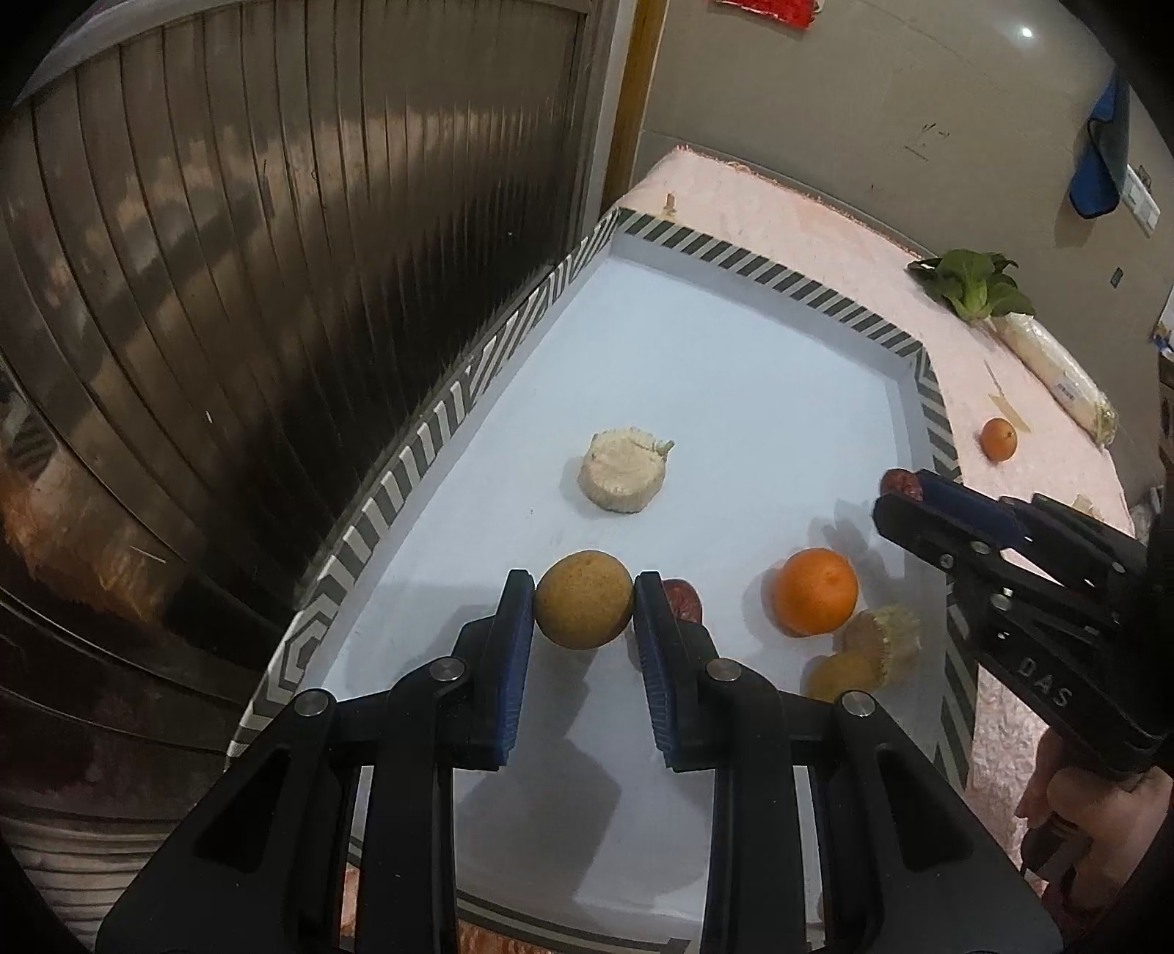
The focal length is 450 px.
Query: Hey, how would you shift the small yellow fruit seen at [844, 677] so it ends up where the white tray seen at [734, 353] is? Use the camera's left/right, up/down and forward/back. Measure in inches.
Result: 0.2 inches to the left, then 5.4 inches up, then 4.4 inches forward
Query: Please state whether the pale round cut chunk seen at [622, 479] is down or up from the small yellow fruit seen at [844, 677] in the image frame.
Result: Up
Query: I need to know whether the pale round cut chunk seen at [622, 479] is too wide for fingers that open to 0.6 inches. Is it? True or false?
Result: True
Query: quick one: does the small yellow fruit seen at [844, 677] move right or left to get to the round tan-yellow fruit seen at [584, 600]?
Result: Left
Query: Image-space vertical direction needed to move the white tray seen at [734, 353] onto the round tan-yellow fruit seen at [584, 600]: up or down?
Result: Down
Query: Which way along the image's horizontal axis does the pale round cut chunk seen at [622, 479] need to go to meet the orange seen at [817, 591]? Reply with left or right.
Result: Right
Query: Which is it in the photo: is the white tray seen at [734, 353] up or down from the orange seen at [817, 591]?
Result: Up
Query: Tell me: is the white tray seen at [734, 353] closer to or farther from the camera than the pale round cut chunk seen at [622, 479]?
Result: Farther
